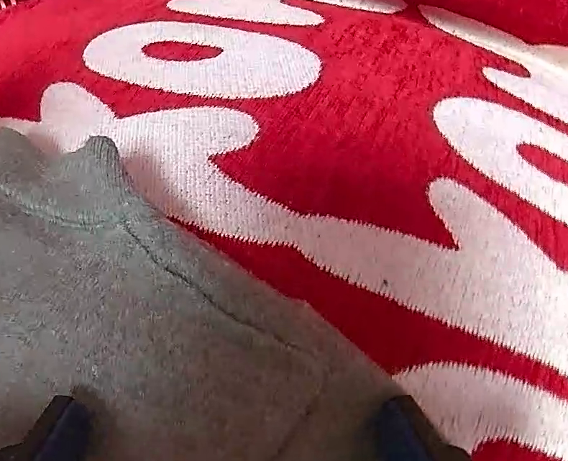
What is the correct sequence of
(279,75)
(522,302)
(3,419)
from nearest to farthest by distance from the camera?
(3,419) → (522,302) → (279,75)

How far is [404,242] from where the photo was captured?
155mm

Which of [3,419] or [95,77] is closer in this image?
[3,419]

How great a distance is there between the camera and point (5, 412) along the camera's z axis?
10.7 centimetres

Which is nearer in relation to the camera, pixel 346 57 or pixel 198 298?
pixel 198 298

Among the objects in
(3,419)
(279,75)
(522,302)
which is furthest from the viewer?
(279,75)

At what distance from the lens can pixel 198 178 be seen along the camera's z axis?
170 mm

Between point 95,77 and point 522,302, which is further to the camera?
point 95,77

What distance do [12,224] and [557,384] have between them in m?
0.20

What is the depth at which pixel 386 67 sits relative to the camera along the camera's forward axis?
0.21 metres

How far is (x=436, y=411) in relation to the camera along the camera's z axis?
0.12 meters

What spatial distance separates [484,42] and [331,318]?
200 millimetres

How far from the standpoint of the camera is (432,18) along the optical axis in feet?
0.78

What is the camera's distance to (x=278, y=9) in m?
0.24

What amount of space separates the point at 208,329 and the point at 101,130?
0.12 meters

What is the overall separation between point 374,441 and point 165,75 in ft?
0.62

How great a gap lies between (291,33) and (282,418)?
199 mm

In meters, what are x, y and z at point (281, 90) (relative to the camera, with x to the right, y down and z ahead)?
(0.000, -0.066, 0.201)

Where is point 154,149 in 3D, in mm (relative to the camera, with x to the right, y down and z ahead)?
(-54, -35, 180)

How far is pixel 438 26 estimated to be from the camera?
23.7 cm

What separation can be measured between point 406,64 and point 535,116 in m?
0.07

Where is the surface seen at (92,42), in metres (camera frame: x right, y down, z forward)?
(-0.112, -0.118, 0.235)

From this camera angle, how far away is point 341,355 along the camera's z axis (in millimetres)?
122
